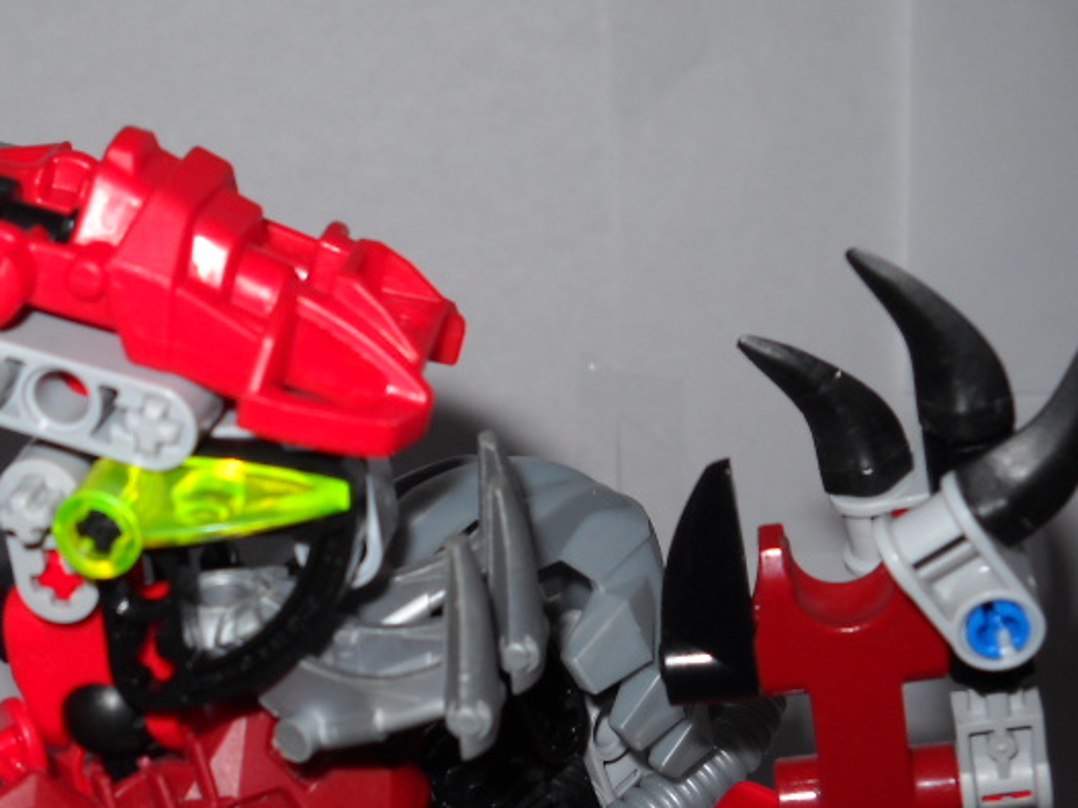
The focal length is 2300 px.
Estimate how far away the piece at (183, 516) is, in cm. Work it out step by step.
Opposite edges: (60, 556), (342, 477)
Real size ≈ 2.5 cm
Apparent size = sqrt((342 - 60)^2 + (556 - 477)^2) = 293 px
Distance from the camera = focal length * real size / apparent size = 2300 * 2.5 / 293 = 19.6 cm
